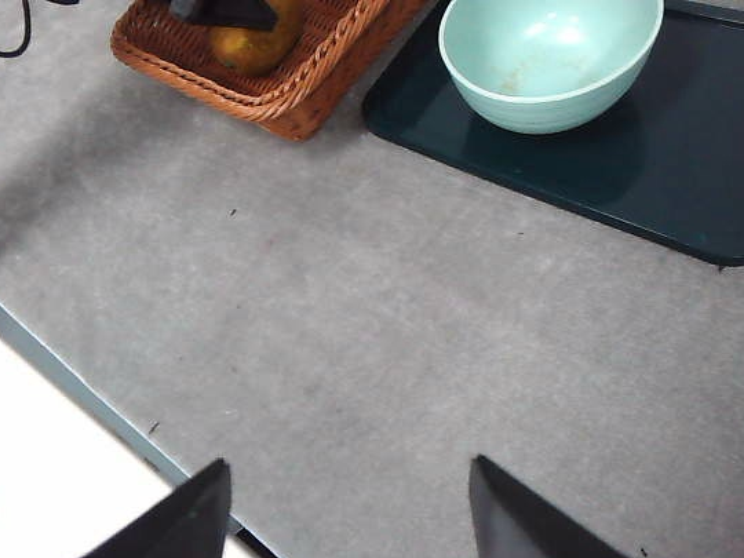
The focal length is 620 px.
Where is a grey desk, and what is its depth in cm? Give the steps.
Pixel: (352, 316)
Opposite edges: (268, 542), (418, 156)
Size in the image = √((418 − 268)² + (542 − 156)²) = 414 px
Physical size ≈ 25.7 cm
Distance from the camera = focal length × physical size / size in the image = 620 × 25.7 / 414 = 38.5 cm
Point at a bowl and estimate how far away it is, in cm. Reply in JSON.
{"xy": [551, 54], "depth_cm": 40.4}
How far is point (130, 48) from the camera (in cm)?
45.2
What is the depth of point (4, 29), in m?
0.637
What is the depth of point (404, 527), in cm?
31.4
